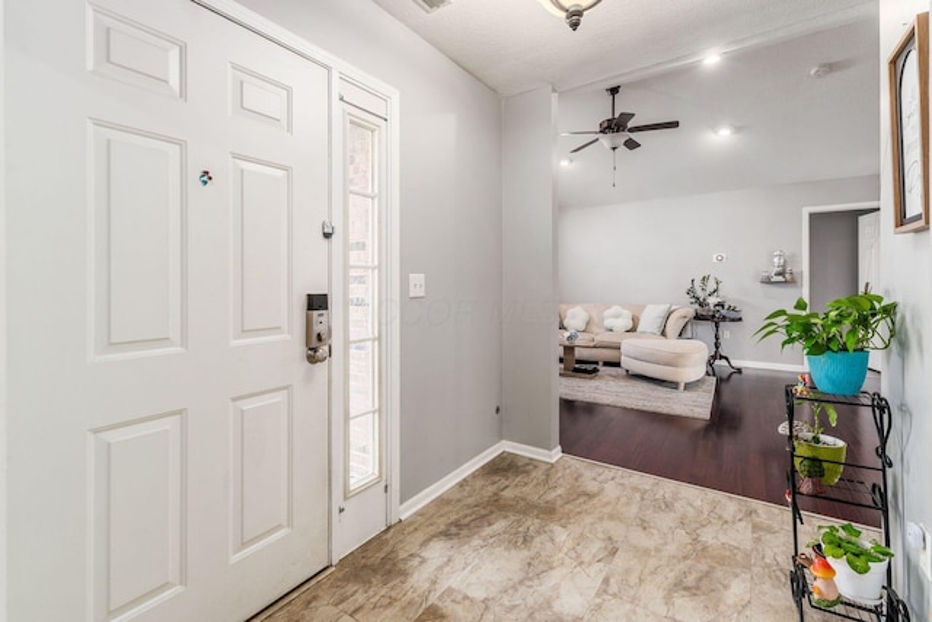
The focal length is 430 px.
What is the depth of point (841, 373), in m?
1.43
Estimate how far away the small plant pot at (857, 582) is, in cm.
129.1
